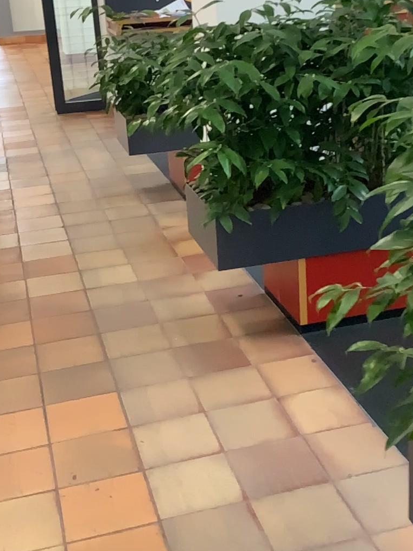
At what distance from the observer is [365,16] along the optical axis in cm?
320

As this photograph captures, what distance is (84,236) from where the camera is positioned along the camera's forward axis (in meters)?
4.62

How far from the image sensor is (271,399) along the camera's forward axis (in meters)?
2.96

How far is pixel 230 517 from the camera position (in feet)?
7.84

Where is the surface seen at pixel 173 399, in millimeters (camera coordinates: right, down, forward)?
(-110, 419, 3006)

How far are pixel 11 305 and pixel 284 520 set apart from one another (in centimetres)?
190

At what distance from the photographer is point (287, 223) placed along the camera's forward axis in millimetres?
3296

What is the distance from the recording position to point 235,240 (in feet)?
10.9

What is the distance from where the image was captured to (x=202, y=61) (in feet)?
10.3

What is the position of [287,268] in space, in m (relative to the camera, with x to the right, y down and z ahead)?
(0.32, -0.03, 3.39)

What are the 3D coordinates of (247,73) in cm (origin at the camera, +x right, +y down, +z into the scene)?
(14, -71, 301)

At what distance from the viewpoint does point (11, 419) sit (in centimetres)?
294

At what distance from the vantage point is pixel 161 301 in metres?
3.78
